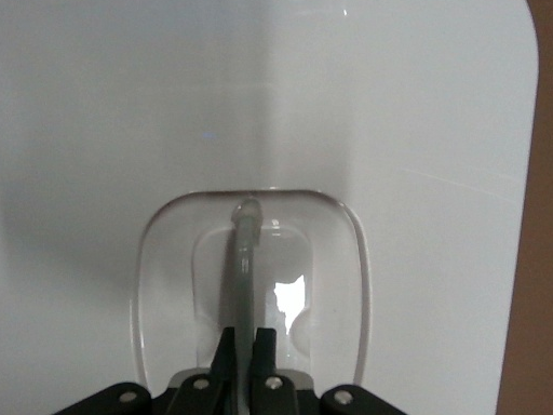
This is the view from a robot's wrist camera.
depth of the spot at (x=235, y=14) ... 17 centimetres
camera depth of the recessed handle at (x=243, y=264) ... 17 centimetres
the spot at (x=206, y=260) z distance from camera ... 19 centimetres
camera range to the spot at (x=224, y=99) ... 18 centimetres
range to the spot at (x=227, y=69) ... 17 centimetres
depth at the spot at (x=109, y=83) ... 17 centimetres
